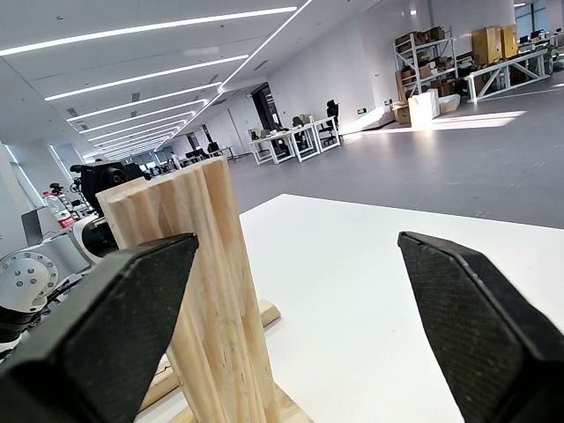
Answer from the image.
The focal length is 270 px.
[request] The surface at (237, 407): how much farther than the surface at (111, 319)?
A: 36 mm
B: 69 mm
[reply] B
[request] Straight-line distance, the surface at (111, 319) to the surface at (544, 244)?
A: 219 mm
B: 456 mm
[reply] B
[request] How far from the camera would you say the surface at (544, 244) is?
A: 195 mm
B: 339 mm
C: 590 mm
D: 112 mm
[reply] B
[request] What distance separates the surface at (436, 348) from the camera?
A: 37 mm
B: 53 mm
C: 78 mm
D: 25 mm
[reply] C
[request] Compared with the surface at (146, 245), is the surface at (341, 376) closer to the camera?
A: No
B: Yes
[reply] A
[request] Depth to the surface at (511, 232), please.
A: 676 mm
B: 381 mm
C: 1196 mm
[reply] B
